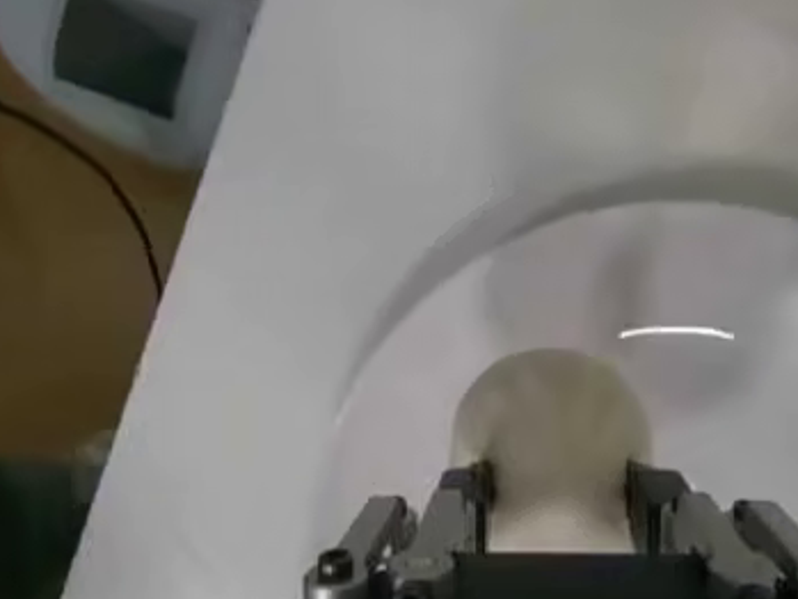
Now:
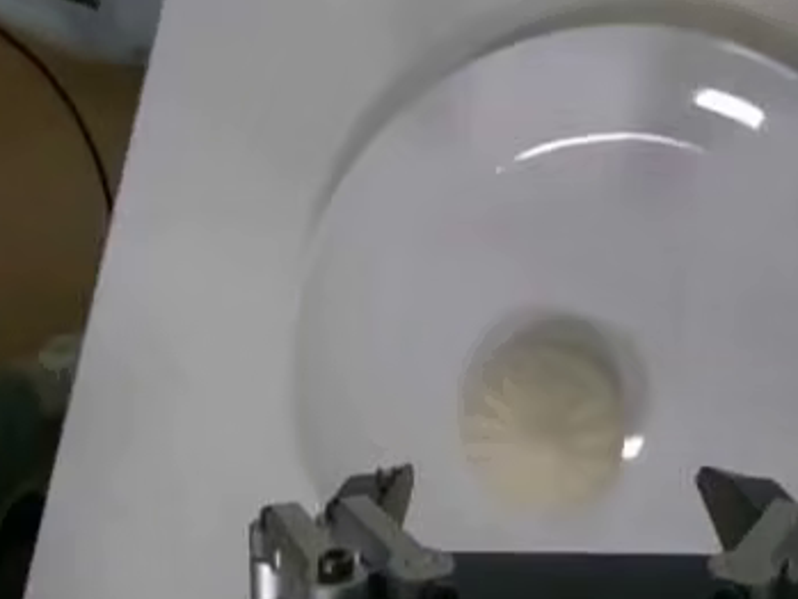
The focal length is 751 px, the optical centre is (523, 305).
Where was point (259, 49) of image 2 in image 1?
[294, 209]
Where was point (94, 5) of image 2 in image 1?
[169, 116]
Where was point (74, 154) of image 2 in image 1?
[139, 251]
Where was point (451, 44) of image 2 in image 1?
[494, 211]
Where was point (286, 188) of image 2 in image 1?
[312, 354]
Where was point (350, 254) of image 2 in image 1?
[372, 436]
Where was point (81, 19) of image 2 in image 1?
[154, 128]
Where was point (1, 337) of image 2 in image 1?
[53, 425]
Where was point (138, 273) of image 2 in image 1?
[152, 435]
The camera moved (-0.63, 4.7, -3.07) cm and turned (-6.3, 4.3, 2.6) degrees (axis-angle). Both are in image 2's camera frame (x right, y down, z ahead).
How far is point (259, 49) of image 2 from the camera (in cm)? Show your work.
Same point in image 1: (294, 209)
Lens distortion: small
Corrected for the turn = (294, 209) rotated by (6.3, -4.3, -2.6) degrees = (219, 132)
Disparity in y = 132 - 49 = 83 px
Pixels from centre = 132 - 305 = -173 px
Depth = (focal length · move down - pixels from centre · move ahead) / disparity = (751 · 4.7 - (-173) · (-3.07)) / 83 = (3529.7 - 531.11) / 83 = 2998.59 / 83 = 36.1 cm
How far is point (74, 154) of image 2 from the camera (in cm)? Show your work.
Same point in image 1: (139, 251)
Lens distortion: small
Corrected for the turn = (139, 251) rotated by (6.3, -4.3, -2.6) degrees = (55, 183)
Disparity in y = 183 - 154 = 29 px
Pixels from centre = 183 - 305 = -122 px
Depth = (focal length · move down - pixels from centre · move ahead) / disparity = (751 · 4.7 - (-122) · (-3.07)) / 29 = (3529.7 - 374.54) / 29 = 3155.16 / 29 = 108.8 cm
